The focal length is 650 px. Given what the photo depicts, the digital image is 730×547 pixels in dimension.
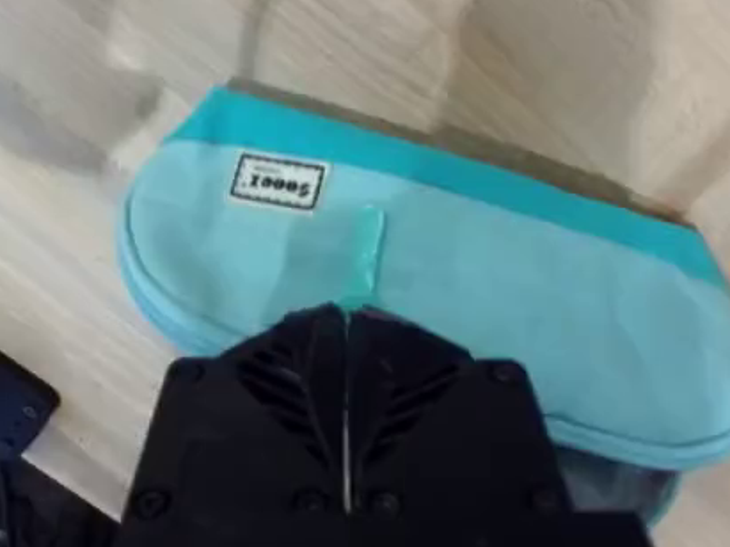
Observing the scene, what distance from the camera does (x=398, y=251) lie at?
0.212 m

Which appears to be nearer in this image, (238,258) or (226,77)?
(238,258)

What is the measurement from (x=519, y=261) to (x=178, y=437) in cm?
12.7

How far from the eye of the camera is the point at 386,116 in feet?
0.849

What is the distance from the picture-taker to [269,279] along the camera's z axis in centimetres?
20.8

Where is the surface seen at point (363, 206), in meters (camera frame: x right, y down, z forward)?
(-0.001, -0.023, 0.224)

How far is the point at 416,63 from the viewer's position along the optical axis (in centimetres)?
24.7

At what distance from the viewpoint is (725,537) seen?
1.095 ft

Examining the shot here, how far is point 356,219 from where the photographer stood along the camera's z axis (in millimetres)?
224

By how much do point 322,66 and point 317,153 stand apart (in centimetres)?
4.2

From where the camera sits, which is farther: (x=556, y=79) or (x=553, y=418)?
(x=556, y=79)

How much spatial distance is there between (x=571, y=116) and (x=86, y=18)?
19.6 cm

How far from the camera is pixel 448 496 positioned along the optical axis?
0.127 m

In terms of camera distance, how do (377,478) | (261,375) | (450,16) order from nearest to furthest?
(377,478), (261,375), (450,16)

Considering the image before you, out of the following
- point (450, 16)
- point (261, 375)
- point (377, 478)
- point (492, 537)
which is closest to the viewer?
point (492, 537)

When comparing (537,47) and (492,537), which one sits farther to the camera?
(537,47)

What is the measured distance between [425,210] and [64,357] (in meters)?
0.238

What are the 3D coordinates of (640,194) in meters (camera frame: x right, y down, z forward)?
(0.107, -0.031, 0.257)

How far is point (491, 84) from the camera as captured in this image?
0.808 ft

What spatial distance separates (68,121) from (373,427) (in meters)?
0.216

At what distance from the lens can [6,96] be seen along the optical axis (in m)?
0.283

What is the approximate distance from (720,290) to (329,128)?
0.151 m

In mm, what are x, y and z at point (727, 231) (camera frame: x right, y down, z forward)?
(141, -16, 258)
